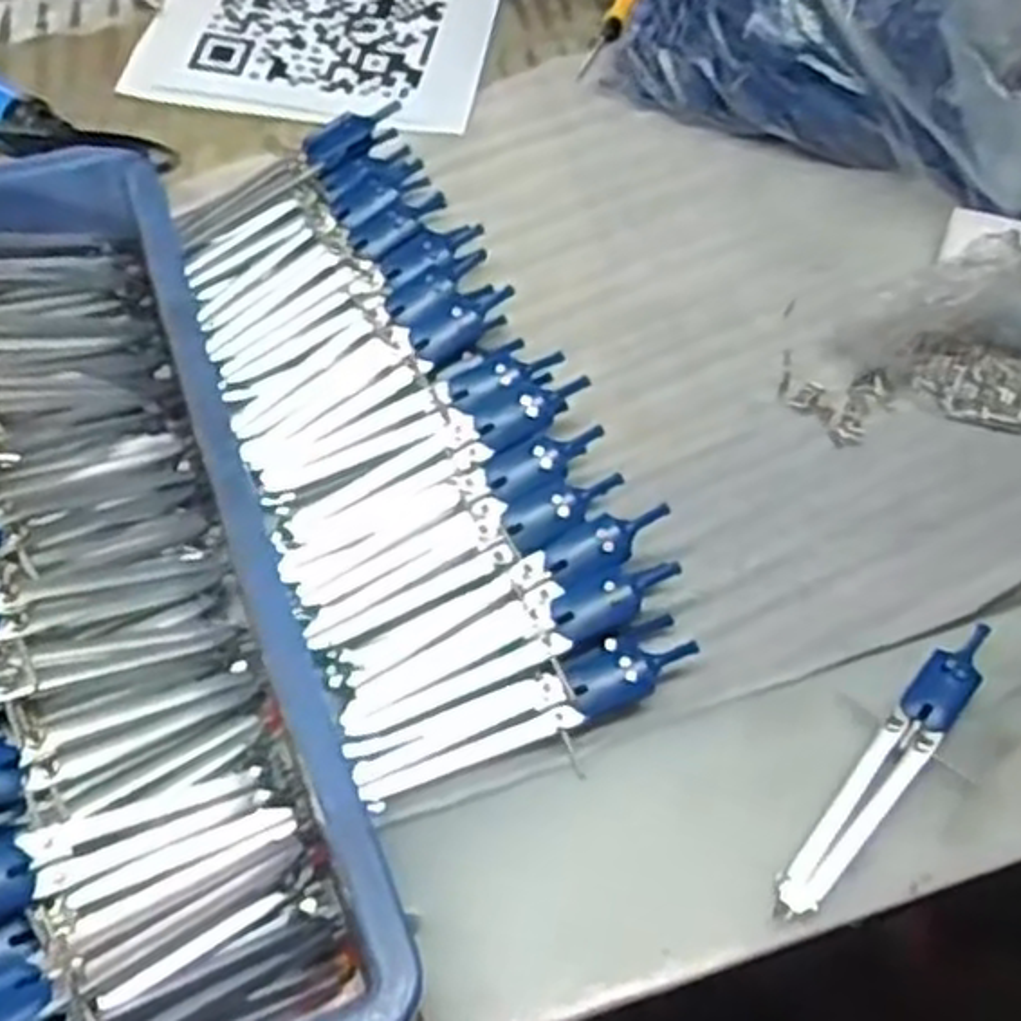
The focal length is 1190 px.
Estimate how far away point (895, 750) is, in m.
0.45
